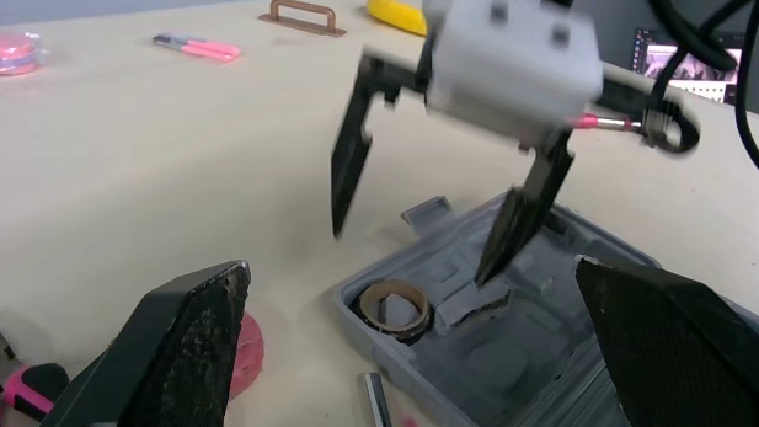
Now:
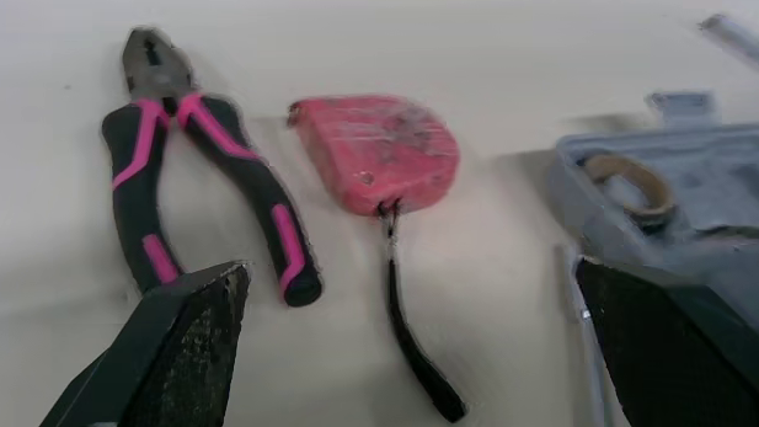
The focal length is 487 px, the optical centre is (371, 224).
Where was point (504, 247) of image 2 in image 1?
[316, 397]
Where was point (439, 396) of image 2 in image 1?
out of view
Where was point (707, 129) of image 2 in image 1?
[453, 221]
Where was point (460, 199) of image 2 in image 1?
[274, 367]
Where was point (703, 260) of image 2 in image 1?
[461, 344]
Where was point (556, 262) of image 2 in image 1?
[360, 391]
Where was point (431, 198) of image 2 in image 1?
[249, 379]
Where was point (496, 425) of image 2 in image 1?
out of view
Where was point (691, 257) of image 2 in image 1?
[453, 346]
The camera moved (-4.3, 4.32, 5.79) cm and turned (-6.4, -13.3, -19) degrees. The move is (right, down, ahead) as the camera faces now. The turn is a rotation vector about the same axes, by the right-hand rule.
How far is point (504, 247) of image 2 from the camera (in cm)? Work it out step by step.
Same point in image 1: (316, 397)
Lens distortion: small
Corrected for the turn = (316, 397) rotated by (6.4, 13.3, 19) degrees = (385, 329)
Parallax in x = 385 - 504 = -119 px
Pixels from centre = 385 - 371 = 14 px
Depth = (focal length * move right - pixels from centre * move ahead) / parallax = (487 * (-4.3) - 14 * 5.79) / (-119) = (-2094.1 - 81.06) / (-119) = -2175.16 / (-119) = 18.3 cm
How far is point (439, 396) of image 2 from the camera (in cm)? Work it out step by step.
Same point in image 1: out of view, so can't triangulate
Depth by eye: about 13.4 cm
